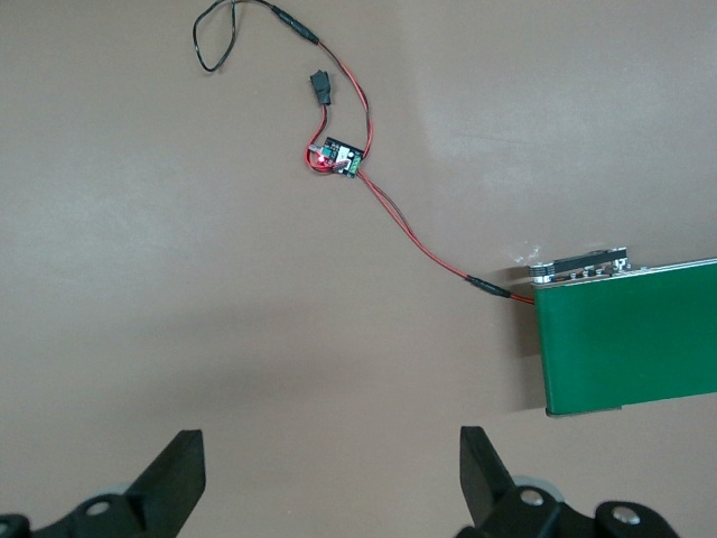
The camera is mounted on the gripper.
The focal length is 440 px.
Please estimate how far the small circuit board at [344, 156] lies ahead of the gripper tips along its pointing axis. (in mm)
378 millimeters
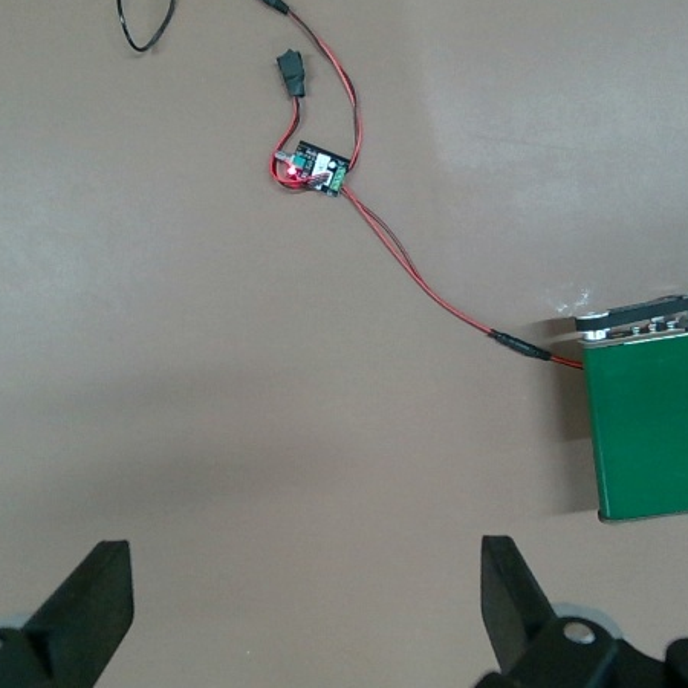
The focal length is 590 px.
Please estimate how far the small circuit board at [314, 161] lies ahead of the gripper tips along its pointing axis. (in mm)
378 millimeters
